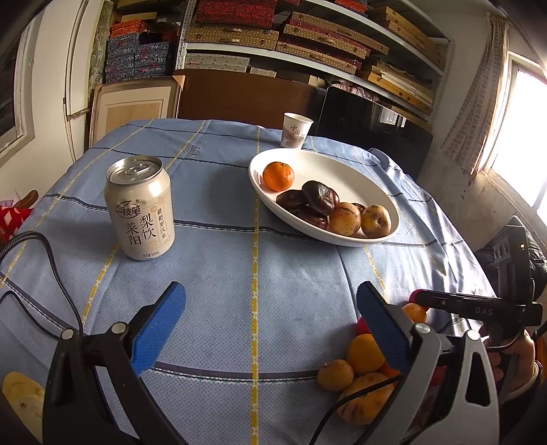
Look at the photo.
Measure the straight-line distance from the spot at (423, 232) to the pale drink can at (140, 209). I need it in millimeters.
456mm.

From the camera's point of view, which is nearer: the spot at (141, 74) or the pale drink can at (140, 209)?
The pale drink can at (140, 209).

Can you see whether the paper cup at (296, 130) or the spot at (423, 232) is farther from the camera?
The paper cup at (296, 130).

distance from camera to the white oval dish at (342, 164) (millimeters)?
410mm.

Which is the more distant of the spot at (268, 259) and the spot at (256, 114)?
The spot at (256, 114).

Is the camera more than 120mm away from the spot at (389, 258)?
Yes.

which one closer to camera, the spot at (205, 203) or the spot at (329, 274)?
The spot at (329, 274).

